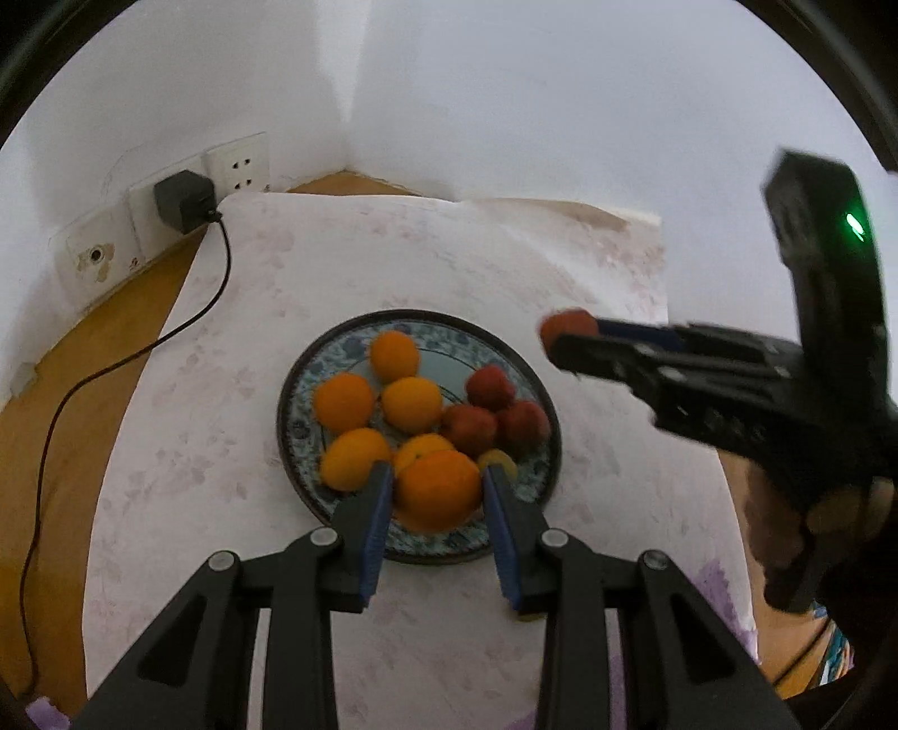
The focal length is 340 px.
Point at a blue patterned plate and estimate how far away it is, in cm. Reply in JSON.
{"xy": [453, 346], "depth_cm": 25.6}
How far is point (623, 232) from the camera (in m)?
0.324
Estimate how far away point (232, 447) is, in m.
0.179
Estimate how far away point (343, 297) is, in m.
0.274
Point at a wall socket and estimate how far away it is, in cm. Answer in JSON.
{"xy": [235, 165], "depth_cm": 27.8}
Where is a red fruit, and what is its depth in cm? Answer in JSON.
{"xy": [488, 388], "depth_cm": 21.1}
